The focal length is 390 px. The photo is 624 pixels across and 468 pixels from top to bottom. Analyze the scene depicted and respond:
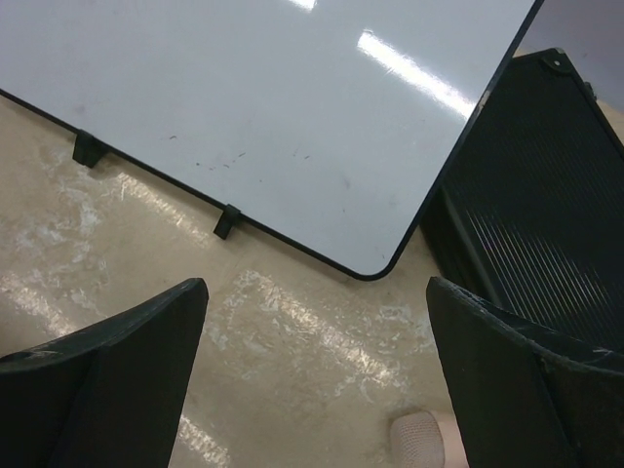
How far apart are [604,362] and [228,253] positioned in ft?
1.043

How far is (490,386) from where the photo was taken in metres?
0.095

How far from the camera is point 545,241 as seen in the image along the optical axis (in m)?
0.327

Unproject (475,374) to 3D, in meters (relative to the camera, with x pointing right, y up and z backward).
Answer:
(0.042, -0.037, -0.104)

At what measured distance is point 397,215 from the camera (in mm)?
313

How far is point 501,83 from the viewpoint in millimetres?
369

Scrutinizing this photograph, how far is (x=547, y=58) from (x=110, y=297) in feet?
1.558

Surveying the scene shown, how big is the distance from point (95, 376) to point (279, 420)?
0.905ft

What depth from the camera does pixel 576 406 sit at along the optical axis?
64mm

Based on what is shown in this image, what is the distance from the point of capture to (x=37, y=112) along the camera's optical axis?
34.9cm

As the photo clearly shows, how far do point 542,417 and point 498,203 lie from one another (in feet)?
0.951

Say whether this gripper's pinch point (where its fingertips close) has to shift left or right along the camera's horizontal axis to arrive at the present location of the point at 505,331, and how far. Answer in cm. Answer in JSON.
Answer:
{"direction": "right", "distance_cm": 4.5}

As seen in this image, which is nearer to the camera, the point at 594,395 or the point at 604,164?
the point at 594,395

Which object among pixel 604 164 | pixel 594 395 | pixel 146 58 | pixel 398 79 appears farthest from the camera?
pixel 604 164

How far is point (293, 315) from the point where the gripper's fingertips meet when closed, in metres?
0.205

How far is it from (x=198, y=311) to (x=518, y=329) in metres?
0.104

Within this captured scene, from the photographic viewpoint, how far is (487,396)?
0.318 feet

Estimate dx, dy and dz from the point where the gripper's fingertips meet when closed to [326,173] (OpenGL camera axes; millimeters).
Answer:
(7, 73, -166)

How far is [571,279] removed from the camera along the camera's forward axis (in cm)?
32.0

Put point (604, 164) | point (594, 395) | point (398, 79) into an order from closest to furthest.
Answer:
point (594, 395)
point (398, 79)
point (604, 164)

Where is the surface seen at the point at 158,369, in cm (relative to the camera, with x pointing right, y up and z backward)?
(-4.5, -3.6, -10.5)

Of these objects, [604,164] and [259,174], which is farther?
[604,164]

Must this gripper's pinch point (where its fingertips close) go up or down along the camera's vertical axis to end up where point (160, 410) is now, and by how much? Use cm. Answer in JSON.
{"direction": "down", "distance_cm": 3.0}

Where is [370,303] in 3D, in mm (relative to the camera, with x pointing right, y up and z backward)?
(47, -59, -357)

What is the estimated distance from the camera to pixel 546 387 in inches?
2.84

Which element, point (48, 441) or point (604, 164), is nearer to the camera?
point (48, 441)
